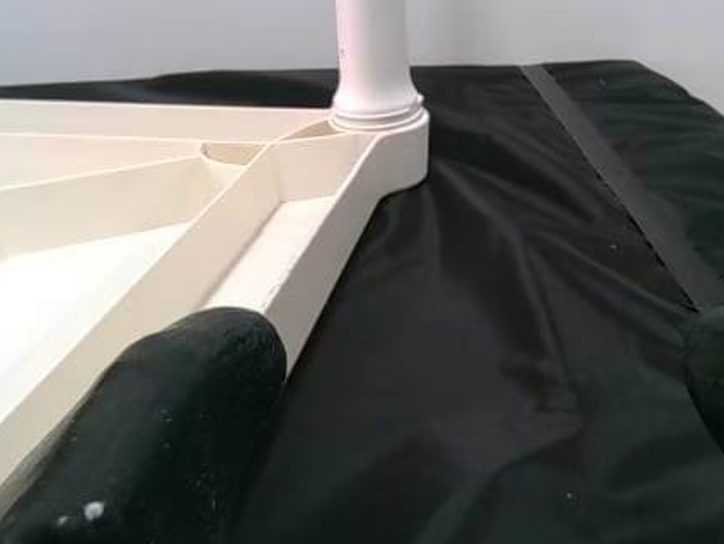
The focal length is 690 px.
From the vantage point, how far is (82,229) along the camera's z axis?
322 millimetres

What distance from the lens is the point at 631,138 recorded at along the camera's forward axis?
433mm

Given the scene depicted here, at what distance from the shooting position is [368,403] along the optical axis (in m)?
0.232

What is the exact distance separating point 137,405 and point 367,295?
22.1 cm

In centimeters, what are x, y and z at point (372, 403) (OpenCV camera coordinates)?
(0.4, 4.4, 23.2)

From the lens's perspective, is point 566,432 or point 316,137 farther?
point 316,137

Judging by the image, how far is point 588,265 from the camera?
286mm

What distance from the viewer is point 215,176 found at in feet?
1.139

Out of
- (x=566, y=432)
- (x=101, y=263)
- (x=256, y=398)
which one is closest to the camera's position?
(x=256, y=398)

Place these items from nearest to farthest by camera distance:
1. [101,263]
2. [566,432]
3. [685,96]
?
[566,432] < [101,263] < [685,96]

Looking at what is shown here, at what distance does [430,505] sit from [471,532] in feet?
0.046

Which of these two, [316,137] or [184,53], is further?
[184,53]

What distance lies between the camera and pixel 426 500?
196mm

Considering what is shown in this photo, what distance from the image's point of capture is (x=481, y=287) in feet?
0.929

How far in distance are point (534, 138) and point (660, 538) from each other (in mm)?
301

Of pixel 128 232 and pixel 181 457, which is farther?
pixel 128 232

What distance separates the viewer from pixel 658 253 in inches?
11.28

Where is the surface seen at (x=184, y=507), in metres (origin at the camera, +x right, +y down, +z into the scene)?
(-0.017, 0.023, 0.070)

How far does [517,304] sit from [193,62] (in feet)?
1.414

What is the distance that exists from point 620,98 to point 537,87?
66 mm

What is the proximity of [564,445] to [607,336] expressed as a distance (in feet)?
0.182

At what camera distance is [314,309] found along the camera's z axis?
0.262 meters

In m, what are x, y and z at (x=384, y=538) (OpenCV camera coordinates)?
(0.006, 0.071, 0.186)
